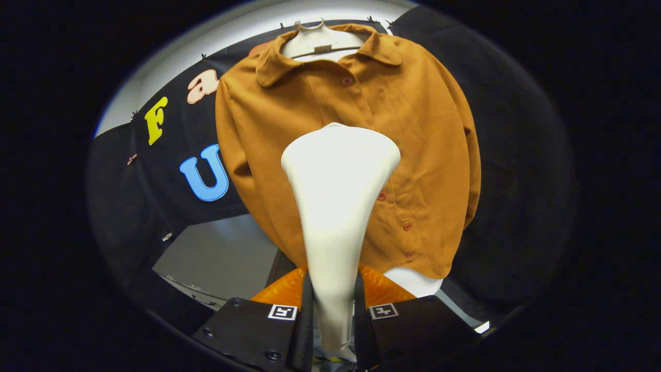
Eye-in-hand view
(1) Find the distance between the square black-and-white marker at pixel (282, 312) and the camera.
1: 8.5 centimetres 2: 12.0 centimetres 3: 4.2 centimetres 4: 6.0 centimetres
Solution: 4
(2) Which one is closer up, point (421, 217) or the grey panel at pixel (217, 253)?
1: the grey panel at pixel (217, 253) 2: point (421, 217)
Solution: 2
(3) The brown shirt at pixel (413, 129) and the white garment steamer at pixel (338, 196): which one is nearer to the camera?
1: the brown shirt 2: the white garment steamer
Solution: 2
